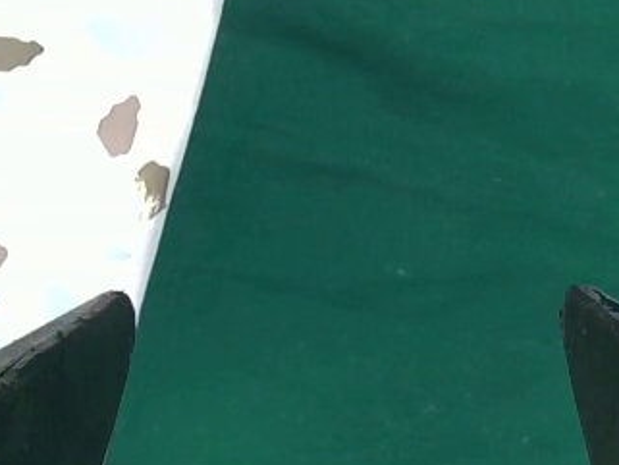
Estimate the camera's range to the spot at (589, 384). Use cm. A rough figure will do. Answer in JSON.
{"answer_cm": 13}

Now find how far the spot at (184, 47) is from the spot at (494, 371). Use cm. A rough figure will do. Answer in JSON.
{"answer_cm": 16}

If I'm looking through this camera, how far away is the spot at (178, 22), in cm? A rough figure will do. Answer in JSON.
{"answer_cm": 24}

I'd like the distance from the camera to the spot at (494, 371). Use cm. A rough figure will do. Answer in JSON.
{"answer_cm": 28}

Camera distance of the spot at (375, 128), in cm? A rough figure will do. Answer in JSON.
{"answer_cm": 25}

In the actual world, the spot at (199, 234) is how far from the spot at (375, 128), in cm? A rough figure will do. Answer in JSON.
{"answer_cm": 7}

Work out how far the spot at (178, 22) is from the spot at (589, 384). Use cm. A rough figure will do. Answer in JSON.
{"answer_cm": 17}

